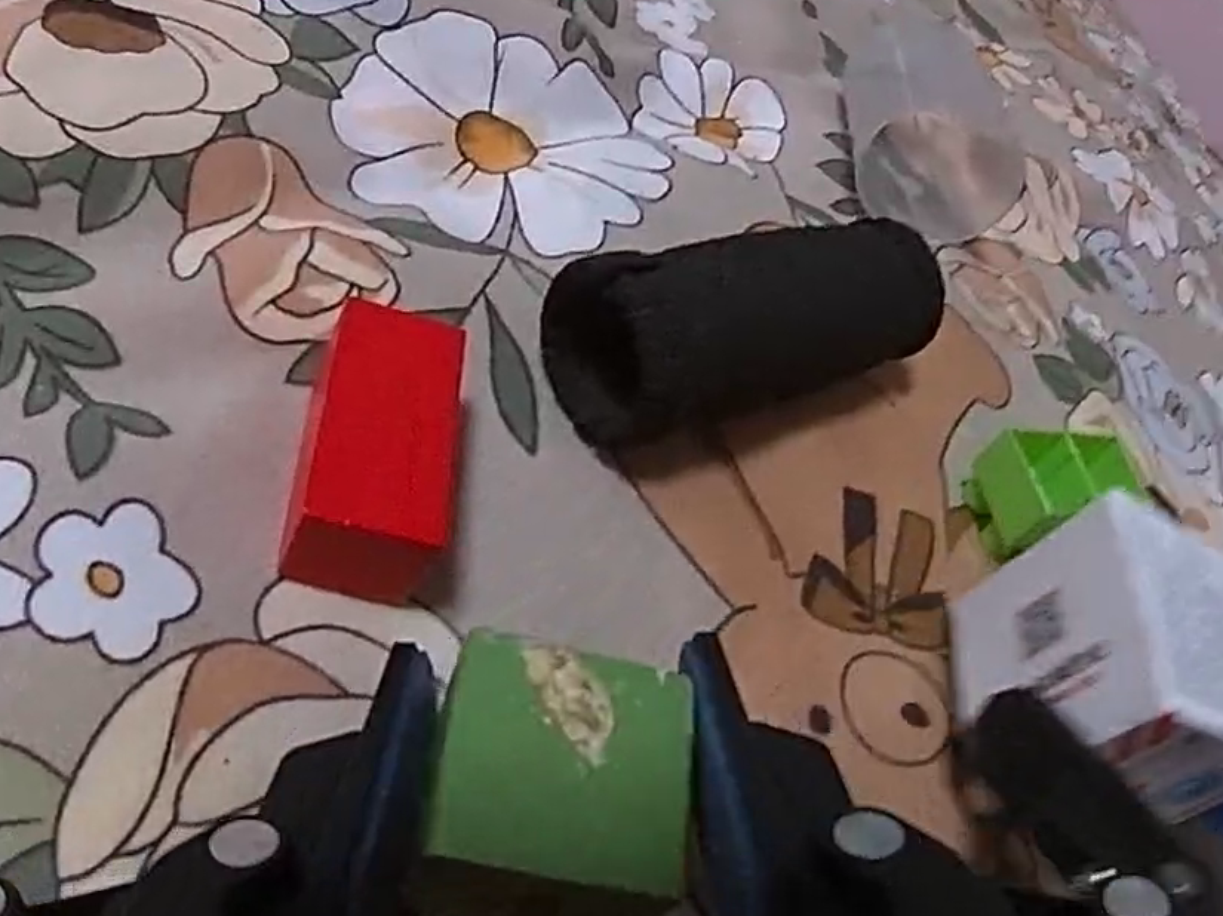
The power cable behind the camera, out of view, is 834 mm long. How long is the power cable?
The power cable is 834 mm long.

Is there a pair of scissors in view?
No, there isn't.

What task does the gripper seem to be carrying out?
It seems to be picking up or moving a green block.

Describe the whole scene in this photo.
A black gripper holds a green block with a rough, pale patch on its top. Beyond it, a red block, a black cylinder, a white box and a bright green item rest on a surface with a floral pattern. The pattern also includes a brown cartoon animal with a bow.

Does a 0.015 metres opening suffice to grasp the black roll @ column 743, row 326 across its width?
no

